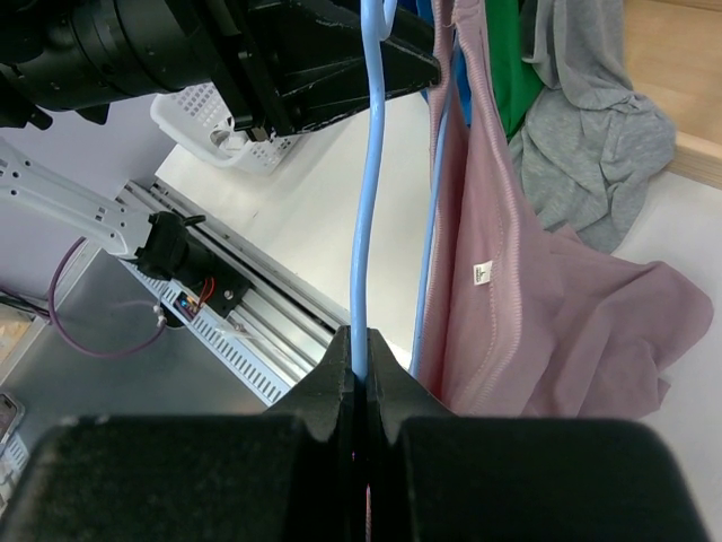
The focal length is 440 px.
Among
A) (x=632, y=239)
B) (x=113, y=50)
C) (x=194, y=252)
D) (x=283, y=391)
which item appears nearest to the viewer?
(x=113, y=50)

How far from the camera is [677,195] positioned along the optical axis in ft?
1.633

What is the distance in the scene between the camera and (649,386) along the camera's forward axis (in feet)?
1.417

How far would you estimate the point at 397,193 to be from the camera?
25.06 inches

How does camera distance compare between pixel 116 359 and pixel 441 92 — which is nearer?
pixel 441 92

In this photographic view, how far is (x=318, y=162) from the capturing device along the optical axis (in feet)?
2.336

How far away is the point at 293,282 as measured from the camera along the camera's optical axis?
2.153ft

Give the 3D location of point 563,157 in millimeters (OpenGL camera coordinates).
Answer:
(238, 142, -528)

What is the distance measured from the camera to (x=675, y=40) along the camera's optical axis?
0.553m

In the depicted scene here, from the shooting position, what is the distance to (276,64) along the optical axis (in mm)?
205

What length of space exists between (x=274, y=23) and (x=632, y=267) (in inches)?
17.11

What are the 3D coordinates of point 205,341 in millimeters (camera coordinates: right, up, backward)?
(-245, -101, -677)

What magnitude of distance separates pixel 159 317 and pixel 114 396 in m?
0.148

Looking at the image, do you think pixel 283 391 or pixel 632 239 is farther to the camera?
pixel 283 391

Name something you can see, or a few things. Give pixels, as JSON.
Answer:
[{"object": "blue hanger", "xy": [369, 171]}]

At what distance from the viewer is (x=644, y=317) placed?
0.448m

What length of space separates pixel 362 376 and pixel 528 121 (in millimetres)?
531

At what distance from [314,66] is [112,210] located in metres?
0.445
